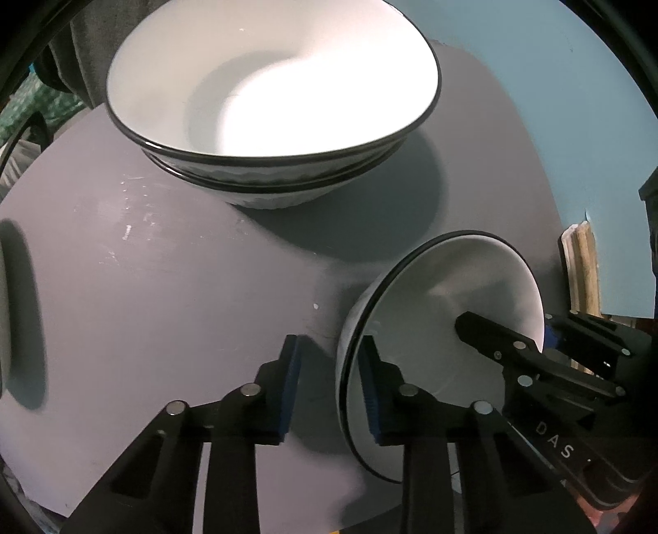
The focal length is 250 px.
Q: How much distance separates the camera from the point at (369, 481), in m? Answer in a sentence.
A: Measured from the camera, the point at (369, 481) is 0.128 m away.
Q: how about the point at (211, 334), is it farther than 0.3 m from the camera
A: No.
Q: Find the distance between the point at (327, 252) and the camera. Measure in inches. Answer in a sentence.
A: Looking through the camera, the point at (327, 252) is about 4.9 in away.
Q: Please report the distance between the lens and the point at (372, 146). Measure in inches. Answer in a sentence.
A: In camera coordinates, the point at (372, 146) has a depth of 2.1 in.
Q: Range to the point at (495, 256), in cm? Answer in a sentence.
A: Along the camera's viewing axis, the point at (495, 256) is 9.0 cm out.
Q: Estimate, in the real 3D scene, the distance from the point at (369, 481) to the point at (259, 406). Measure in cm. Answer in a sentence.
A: In the real scene, the point at (369, 481) and the point at (259, 406) are separated by 12.4 cm, point to point.
